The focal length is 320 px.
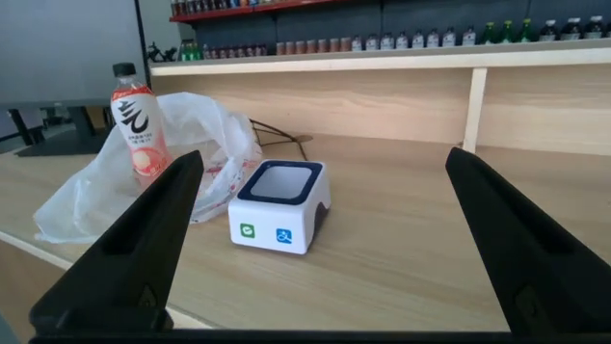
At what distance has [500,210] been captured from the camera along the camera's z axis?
90mm

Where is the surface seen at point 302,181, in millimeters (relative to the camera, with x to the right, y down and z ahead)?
(-4, 13, 408)

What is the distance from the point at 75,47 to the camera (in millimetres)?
814

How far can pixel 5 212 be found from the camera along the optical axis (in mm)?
561

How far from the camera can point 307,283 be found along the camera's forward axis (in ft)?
1.12

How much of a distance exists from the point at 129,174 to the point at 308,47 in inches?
68.23

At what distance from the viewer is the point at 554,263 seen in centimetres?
7.2

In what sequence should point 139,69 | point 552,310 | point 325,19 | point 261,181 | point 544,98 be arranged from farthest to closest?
point 325,19
point 139,69
point 544,98
point 261,181
point 552,310

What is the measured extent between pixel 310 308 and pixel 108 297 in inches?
10.80

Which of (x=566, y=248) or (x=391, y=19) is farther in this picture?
(x=391, y=19)

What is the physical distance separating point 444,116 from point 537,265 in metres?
0.61

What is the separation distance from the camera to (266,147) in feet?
2.38

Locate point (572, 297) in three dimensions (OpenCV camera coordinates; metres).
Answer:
(0.055, 0.026, 0.065)

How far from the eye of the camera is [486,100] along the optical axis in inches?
22.86

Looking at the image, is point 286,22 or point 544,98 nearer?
point 544,98

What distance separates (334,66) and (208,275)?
16.73 inches

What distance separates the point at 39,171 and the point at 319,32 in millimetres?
1872

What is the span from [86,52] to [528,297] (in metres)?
1.02

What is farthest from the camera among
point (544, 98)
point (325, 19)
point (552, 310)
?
point (325, 19)

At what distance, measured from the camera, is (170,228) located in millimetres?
91

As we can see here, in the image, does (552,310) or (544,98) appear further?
(544,98)

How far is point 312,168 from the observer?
428mm

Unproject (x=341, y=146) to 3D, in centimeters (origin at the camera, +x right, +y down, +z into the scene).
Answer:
(7.9, -5.3, 68.4)
